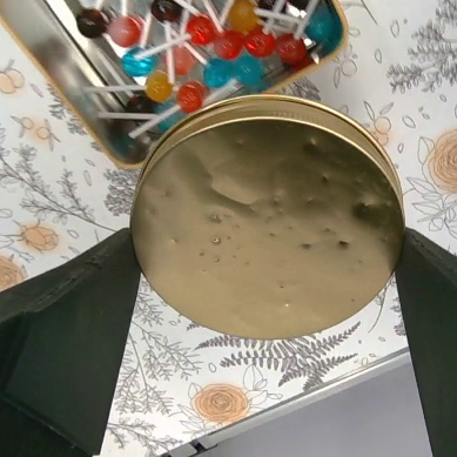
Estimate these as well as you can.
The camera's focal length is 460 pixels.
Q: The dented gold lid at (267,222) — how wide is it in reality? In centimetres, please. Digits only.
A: 7.7
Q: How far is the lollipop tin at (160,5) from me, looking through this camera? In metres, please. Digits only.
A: 0.206
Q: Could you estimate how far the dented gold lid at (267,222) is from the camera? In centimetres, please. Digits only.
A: 13.2
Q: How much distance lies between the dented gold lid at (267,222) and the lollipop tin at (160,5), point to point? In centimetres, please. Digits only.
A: 12.7
